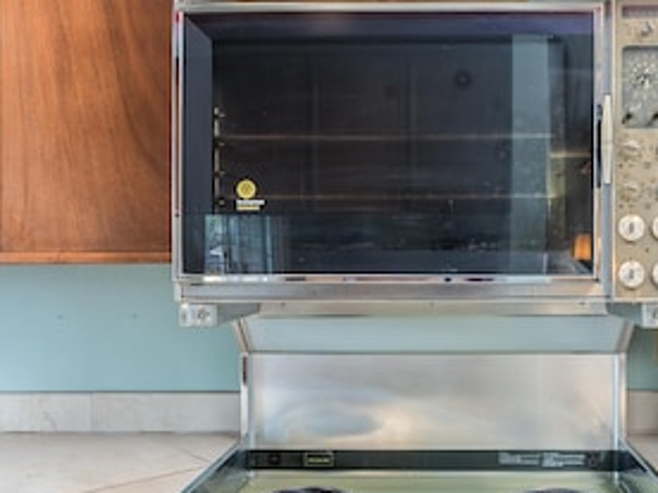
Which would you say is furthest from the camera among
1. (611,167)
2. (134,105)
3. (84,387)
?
(84,387)

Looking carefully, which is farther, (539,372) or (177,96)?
(539,372)

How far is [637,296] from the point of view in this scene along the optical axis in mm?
1136

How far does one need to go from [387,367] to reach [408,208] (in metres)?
0.46

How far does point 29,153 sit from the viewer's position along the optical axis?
1.43 m

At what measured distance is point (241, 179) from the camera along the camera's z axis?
123 centimetres

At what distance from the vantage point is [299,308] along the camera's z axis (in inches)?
58.0

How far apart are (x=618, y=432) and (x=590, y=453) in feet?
0.24

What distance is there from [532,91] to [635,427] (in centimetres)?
83

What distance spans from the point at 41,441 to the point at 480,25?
4.08 ft

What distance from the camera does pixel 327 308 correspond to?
1.45m

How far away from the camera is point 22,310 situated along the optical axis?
176cm

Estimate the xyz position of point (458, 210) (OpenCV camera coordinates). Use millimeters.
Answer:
(214, -58, 1166)

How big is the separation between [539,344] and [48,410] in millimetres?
1092

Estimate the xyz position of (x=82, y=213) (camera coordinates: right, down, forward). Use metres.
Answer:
(-0.44, -0.06, 1.42)

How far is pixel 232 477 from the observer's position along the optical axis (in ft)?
4.85

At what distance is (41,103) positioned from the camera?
1.43m

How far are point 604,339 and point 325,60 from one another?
794 millimetres

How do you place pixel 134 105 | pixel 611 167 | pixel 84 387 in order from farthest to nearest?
pixel 84 387, pixel 134 105, pixel 611 167

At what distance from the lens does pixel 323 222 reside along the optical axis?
121 cm

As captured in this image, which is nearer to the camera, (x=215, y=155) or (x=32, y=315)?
(x=215, y=155)

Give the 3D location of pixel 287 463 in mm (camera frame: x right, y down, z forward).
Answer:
(-77, 448, 1540)

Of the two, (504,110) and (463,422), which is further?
(463,422)
